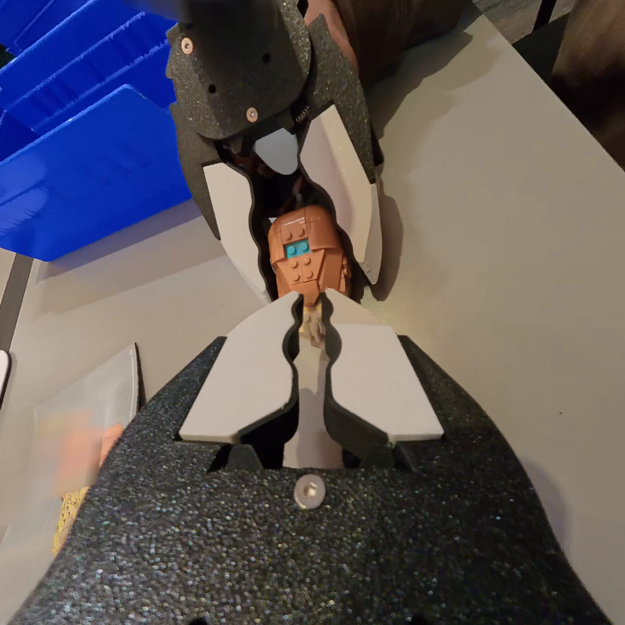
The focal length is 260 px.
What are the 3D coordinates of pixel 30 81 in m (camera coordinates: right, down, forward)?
(-0.344, -0.282, 0.320)

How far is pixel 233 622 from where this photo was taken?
36 millimetres

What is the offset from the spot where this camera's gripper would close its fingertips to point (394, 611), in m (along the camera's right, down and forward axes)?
(0.012, 0.052, -0.107)

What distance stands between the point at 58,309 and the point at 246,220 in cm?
29.4

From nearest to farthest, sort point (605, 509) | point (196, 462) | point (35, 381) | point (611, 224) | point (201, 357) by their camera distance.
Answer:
1. point (196, 462)
2. point (201, 357)
3. point (605, 509)
4. point (611, 224)
5. point (35, 381)

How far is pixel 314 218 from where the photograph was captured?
150mm

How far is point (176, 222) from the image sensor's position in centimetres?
27.7

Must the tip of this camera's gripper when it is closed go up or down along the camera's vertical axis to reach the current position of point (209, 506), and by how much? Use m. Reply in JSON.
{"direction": "down", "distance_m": 0.045}

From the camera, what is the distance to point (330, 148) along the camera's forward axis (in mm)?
132

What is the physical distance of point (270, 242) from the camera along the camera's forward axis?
0.531 feet

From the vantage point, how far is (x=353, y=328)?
9.9 cm

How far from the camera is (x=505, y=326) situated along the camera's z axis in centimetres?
14.8

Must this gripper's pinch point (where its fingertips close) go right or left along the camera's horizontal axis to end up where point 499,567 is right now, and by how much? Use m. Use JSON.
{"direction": "right", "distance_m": 0.030}

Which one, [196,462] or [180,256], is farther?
[180,256]

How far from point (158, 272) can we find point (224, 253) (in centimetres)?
7.8

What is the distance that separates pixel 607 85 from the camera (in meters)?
0.174

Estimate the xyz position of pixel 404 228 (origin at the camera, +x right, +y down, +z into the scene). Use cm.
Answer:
(6.6, -6.0, 18.8)

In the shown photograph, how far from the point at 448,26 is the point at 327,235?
0.785 feet

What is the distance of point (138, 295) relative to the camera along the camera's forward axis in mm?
261

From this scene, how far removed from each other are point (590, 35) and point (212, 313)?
0.332 metres

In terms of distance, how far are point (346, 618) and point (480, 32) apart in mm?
361

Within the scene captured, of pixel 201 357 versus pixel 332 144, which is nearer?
pixel 201 357

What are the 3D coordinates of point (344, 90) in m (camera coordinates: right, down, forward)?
(0.015, -0.104, 0.123)

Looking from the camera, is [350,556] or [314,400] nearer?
[350,556]

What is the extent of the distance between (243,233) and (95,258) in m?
0.260

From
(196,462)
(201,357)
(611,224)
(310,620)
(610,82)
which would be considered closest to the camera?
(310,620)

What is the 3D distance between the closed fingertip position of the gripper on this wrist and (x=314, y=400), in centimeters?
7.2
